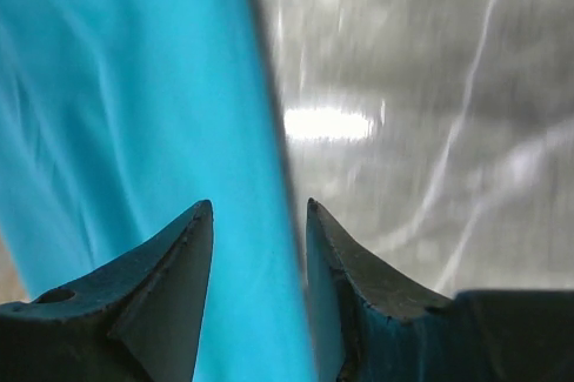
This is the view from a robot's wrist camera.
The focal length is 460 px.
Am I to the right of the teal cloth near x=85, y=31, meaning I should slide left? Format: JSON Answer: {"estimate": true}
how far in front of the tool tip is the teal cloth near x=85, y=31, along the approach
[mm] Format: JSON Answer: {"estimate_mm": 89}
